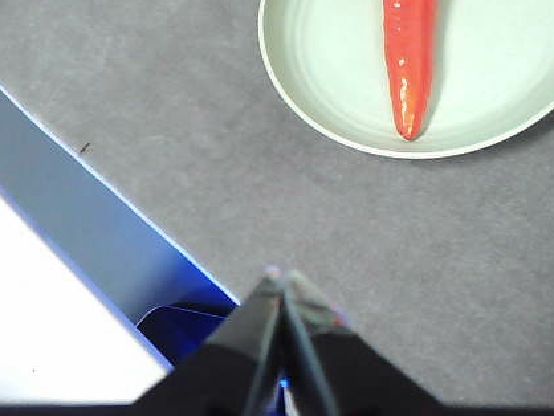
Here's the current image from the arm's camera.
the surface at [387, 180] → the dark grey mottled table @ [115, 56] length:
213 millimeters
the surface at [480, 4] → the surface at [449, 249] length:
157 millimeters
the surface at [459, 54] → the surface at [309, 227] length:
140 millimeters
the surface at [57, 366] → the surface at [196, 48] length:
223 millimeters
the dark grey mottled table @ [115, 56] depth from viewpoint:
420 millimeters
the surface at [449, 249] depth estimate:
330 millimeters
the surface at [57, 366] observed depth:
374 millimeters
